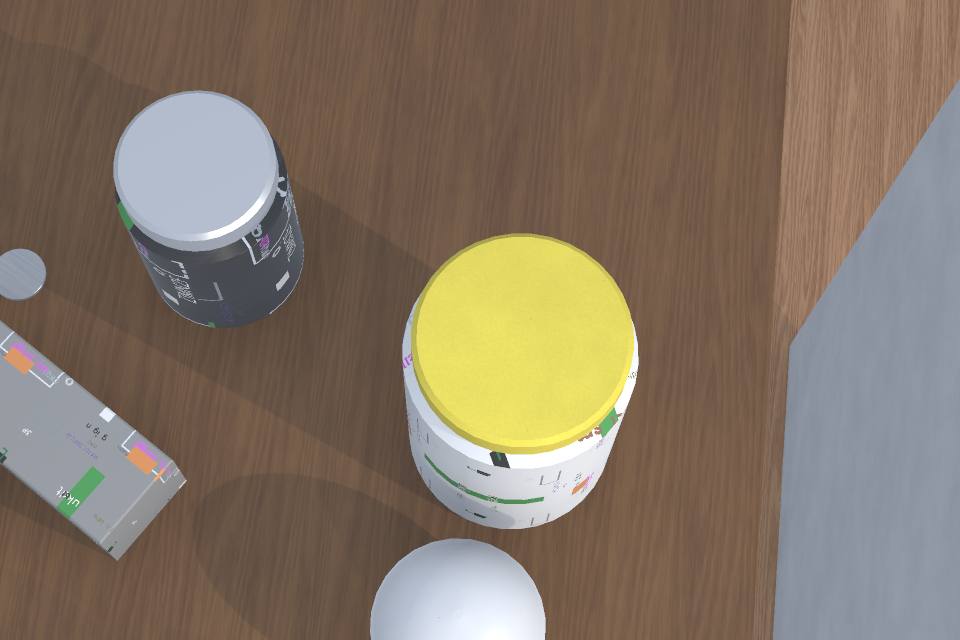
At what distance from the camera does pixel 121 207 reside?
2.193ft

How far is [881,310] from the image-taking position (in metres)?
1.325

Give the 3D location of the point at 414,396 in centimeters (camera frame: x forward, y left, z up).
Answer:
(61.8, 2.3, -2.6)

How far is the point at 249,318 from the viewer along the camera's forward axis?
2.410 ft

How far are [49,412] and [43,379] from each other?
14 millimetres

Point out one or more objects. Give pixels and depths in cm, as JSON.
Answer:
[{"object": "jar", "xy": [517, 378], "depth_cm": 60.1}]

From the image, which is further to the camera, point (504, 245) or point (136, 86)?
point (136, 86)

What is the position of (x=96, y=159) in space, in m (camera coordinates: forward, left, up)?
(0.769, 0.165, 0.069)

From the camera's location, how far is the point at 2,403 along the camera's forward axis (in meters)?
0.697

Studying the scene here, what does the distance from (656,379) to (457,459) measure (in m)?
0.144

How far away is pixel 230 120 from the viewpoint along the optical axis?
0.660m

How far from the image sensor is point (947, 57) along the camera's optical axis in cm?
183.3

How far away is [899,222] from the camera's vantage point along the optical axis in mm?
1295

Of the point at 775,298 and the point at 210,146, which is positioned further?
the point at 775,298

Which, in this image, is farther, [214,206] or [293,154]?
[293,154]

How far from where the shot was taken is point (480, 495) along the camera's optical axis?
26.19 inches

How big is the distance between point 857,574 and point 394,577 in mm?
719

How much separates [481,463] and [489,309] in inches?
2.11
